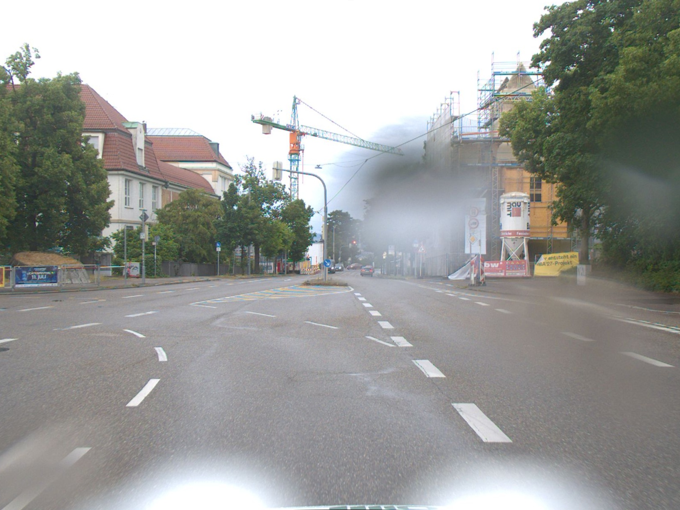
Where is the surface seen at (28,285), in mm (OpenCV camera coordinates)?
(-13669, 1288, 30249)

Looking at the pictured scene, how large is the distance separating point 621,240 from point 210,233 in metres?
41.6

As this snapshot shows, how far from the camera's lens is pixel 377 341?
12133 millimetres

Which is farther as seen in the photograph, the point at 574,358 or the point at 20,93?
the point at 20,93

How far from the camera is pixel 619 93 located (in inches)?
931

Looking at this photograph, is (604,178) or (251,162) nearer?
(604,178)

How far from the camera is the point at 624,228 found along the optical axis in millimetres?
33000

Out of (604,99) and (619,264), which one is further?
(619,264)

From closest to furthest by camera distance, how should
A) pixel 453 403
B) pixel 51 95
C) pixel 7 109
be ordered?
pixel 453 403, pixel 7 109, pixel 51 95

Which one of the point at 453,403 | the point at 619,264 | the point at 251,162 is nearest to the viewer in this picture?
the point at 453,403

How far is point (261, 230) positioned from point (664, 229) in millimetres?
46571

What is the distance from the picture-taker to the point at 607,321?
1568cm

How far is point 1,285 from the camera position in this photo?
29.5 metres

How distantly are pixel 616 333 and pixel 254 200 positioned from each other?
6369 cm

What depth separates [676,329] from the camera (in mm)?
14460

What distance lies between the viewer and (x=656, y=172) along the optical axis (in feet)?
73.6

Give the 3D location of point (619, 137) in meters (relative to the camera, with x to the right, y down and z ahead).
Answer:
(9.69, -3.88, 23.64)

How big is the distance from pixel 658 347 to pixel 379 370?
553 centimetres

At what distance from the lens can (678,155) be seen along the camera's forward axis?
1007 inches

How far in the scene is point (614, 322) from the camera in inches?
626

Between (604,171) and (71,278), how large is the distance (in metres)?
26.4

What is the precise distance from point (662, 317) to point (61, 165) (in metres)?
34.4

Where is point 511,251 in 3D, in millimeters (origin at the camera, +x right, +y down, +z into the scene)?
(13831, -254, 55136)
